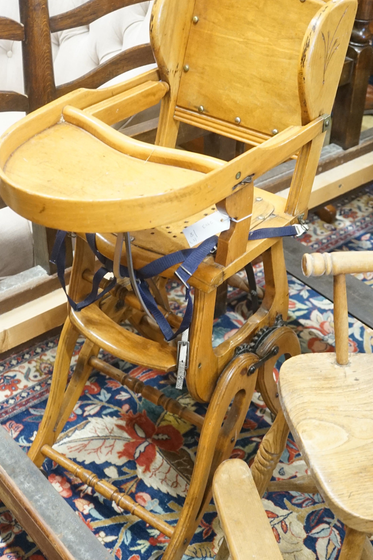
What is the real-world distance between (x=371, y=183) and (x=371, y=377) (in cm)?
133

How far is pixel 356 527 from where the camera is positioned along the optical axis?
98 cm

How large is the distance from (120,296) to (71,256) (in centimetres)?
39

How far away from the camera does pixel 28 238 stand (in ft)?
6.28

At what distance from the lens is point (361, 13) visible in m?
2.08

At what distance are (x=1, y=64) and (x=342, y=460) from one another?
71.4 inches

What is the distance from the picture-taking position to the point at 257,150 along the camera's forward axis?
116 cm

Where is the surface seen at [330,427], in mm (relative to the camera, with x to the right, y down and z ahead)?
(246, 252, 1121)

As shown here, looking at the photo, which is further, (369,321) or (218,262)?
(369,321)

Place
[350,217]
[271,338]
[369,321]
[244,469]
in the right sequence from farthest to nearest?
[350,217]
[369,321]
[271,338]
[244,469]

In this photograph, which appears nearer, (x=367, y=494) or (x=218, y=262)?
(x=367, y=494)

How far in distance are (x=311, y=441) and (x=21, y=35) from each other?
1.05 metres

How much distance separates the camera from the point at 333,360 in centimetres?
126

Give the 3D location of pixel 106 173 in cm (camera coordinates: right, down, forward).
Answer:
(-13, -18, 110)

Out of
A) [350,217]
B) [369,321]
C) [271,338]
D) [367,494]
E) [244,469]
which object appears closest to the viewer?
[367,494]

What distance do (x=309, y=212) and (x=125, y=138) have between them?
1454mm

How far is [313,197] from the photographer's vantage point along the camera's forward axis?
2.16 meters

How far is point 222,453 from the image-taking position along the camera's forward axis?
141 cm

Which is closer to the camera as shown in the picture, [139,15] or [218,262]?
[218,262]

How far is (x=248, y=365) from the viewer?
1.37 m

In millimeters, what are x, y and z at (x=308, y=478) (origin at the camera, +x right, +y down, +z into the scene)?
(261, 425, 1411)

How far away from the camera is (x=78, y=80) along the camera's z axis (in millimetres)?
1579

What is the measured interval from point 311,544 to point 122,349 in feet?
2.09
